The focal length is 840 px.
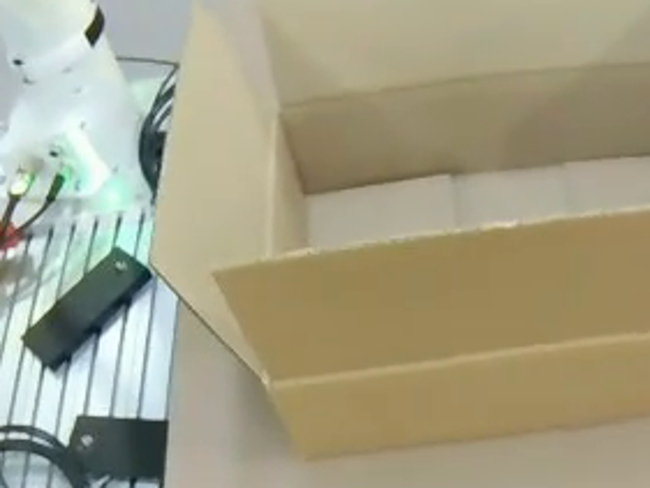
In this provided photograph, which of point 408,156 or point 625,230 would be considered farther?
point 408,156

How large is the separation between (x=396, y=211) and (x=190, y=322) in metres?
0.191

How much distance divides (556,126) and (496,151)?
0.055 metres

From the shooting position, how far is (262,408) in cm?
60.1

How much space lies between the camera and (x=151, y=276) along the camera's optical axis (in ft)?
2.978

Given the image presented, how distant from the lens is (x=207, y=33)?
56.4 cm

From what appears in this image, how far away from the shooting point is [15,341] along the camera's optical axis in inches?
35.09

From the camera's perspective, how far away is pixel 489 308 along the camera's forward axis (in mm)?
430

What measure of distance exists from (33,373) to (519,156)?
21.32 inches

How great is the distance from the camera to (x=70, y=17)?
866mm

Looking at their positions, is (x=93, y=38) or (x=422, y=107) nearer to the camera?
(x=422, y=107)

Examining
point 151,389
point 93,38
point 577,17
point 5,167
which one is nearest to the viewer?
point 577,17

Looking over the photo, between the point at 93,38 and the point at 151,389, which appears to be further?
the point at 93,38

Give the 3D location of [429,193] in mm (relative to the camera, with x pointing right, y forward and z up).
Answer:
(86, 703, 43)

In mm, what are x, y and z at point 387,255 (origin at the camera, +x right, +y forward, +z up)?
(29, 393, -5)

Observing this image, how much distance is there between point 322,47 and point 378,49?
0.041 metres

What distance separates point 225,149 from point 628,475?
13.33 inches

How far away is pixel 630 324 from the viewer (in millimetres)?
445

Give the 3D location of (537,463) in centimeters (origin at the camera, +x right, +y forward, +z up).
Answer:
(14.0, 53.1, -14.5)

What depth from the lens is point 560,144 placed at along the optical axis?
68.4 cm

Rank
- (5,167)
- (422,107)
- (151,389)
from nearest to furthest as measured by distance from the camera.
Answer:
1. (422,107)
2. (151,389)
3. (5,167)

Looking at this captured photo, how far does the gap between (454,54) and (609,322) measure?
0.268 meters

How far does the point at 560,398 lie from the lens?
50.9 cm
